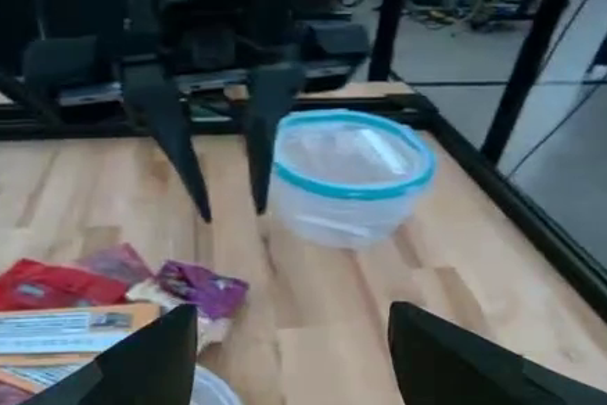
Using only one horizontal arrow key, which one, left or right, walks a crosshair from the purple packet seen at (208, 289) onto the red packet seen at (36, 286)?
left
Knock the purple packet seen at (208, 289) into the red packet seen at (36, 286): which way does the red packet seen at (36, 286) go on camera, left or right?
left
